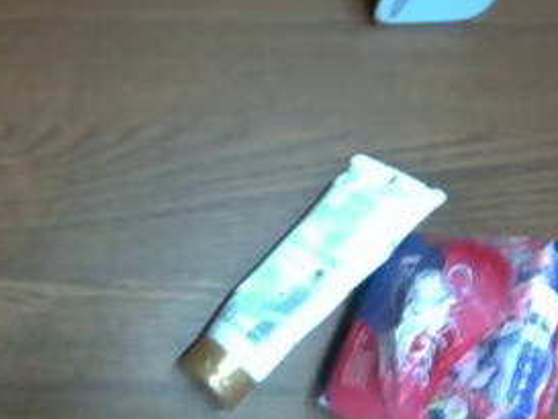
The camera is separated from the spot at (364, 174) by 515 mm.
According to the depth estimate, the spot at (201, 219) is 500 mm from the camera.
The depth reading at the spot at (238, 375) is 430 mm.
